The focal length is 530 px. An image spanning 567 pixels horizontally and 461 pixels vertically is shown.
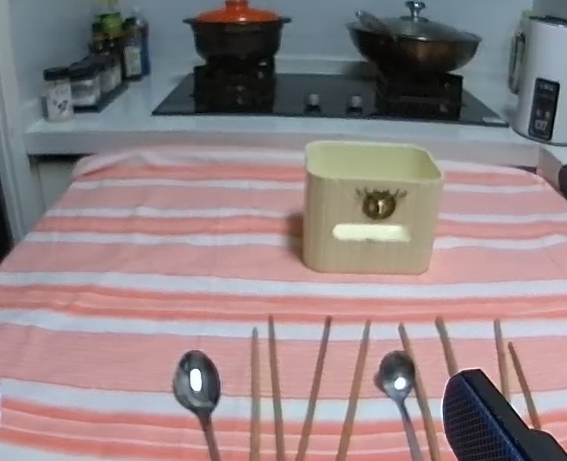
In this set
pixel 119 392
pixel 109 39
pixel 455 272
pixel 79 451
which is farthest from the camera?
pixel 109 39

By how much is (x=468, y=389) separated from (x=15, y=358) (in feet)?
1.60

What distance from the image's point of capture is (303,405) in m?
0.45

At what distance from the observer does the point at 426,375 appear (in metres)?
0.48

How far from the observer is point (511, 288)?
0.61 m

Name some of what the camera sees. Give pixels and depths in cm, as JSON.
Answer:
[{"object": "cream utensil box", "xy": [371, 208], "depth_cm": 60.1}]

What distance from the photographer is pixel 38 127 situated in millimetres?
978

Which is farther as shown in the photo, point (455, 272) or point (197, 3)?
point (197, 3)

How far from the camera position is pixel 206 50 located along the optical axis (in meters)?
1.16

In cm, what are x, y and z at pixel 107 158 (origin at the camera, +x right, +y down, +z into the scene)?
(-31.7, -13.0, 92.0)

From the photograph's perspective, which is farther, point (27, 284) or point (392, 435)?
point (27, 284)

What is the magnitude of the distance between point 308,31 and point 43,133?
2.639 ft

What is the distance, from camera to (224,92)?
115.3 centimetres

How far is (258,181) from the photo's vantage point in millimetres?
884

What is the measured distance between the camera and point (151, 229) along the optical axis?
72.6 cm

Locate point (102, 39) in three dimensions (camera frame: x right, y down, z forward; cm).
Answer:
(-46.2, -49.9, 126.1)

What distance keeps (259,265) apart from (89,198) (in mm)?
340

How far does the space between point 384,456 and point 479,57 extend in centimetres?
134.2
